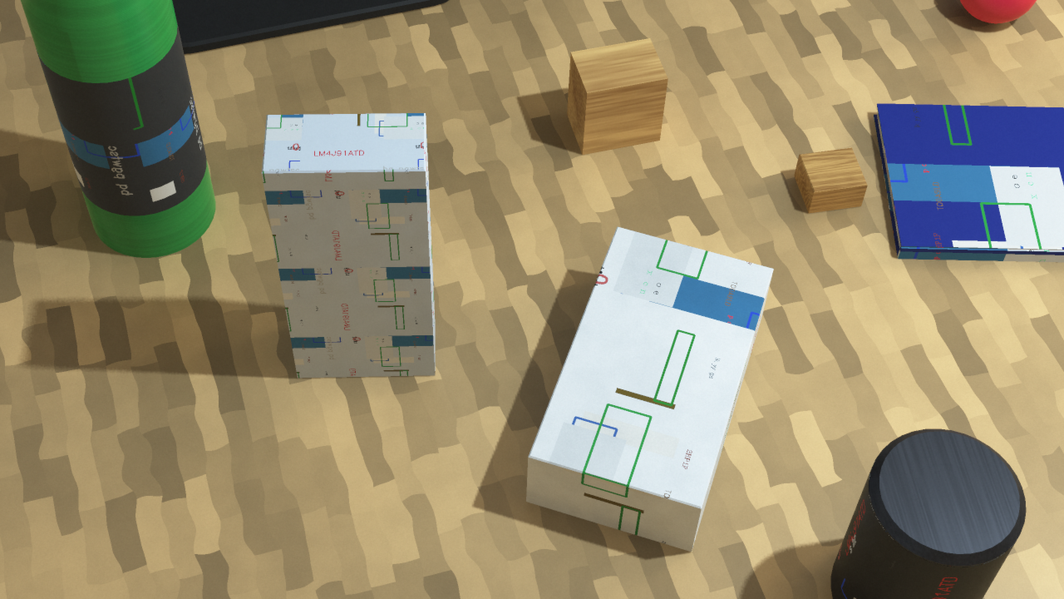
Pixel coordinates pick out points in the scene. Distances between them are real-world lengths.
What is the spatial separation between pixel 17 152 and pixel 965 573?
634mm

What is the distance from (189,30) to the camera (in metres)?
1.043

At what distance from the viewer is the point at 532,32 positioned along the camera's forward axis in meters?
1.065

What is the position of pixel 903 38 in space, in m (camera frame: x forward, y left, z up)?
(1.070, -0.256, 0.180)

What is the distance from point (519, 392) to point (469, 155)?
18.3cm

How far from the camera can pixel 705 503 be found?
0.835 meters

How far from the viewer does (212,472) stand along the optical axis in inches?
33.59

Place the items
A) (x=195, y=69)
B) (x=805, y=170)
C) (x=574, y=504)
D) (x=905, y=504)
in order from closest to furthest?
(x=905, y=504) → (x=574, y=504) → (x=805, y=170) → (x=195, y=69)

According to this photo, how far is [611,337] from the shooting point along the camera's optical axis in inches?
33.61

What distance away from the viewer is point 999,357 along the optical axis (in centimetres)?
91.2

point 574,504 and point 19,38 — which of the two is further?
point 19,38

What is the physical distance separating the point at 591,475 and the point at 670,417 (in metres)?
0.056

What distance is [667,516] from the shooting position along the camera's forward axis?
0.809 m

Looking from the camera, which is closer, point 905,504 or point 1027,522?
point 905,504

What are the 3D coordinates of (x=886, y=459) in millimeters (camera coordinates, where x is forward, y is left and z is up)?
(740, -169, -76)

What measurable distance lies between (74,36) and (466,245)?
0.889ft

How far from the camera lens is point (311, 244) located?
2.599 ft
